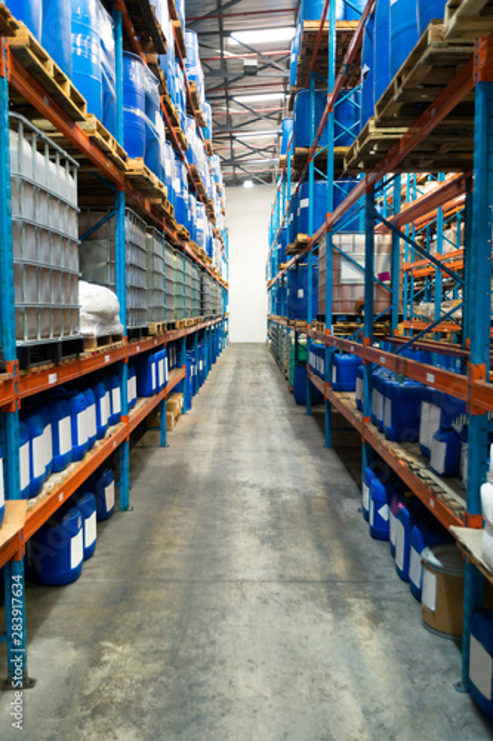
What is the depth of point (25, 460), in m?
2.510
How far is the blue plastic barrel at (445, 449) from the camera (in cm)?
305.9
